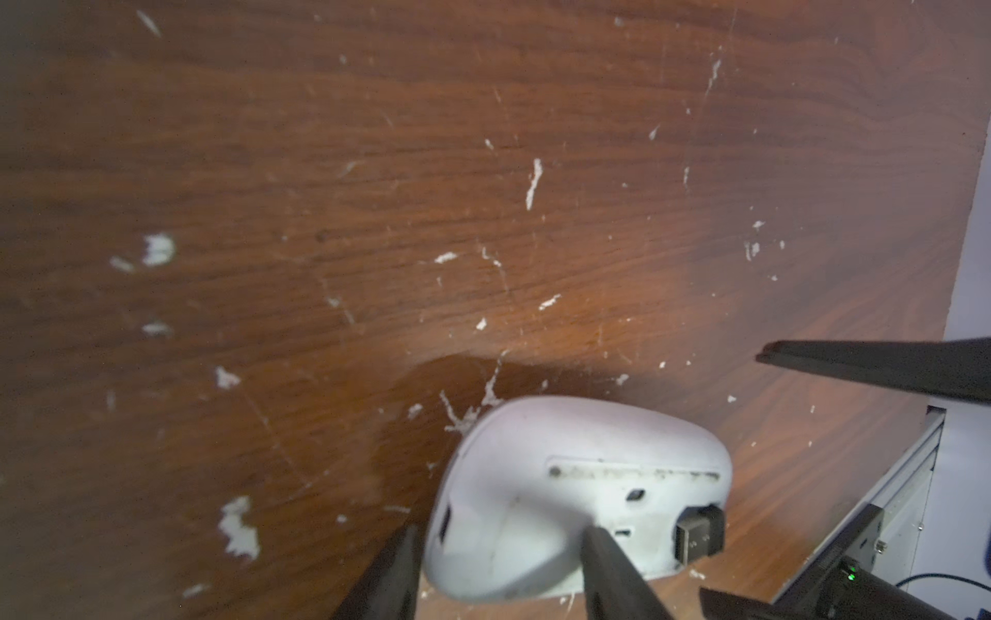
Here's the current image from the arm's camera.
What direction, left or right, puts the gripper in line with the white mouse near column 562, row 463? Right.
